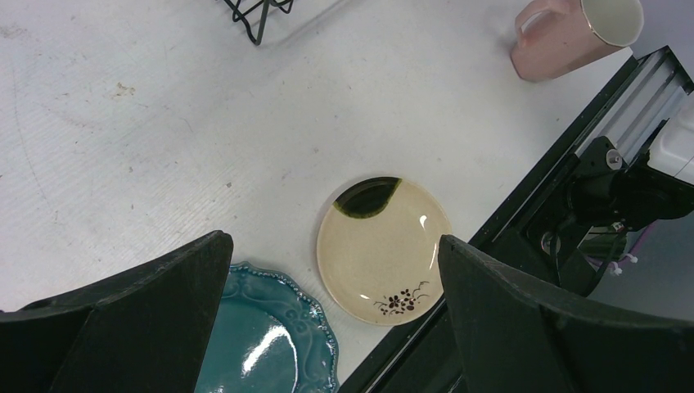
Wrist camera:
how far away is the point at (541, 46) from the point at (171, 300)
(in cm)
45.3
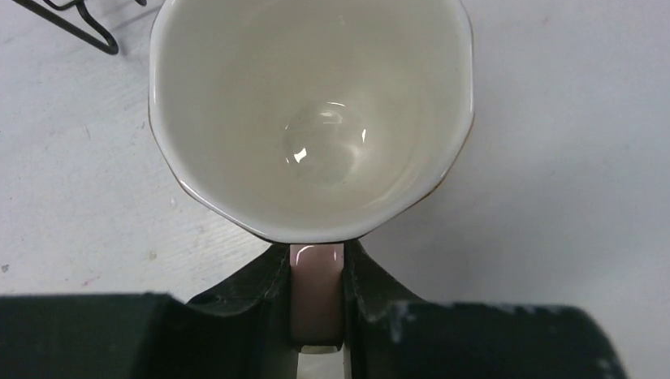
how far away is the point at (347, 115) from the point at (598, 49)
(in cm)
15.5
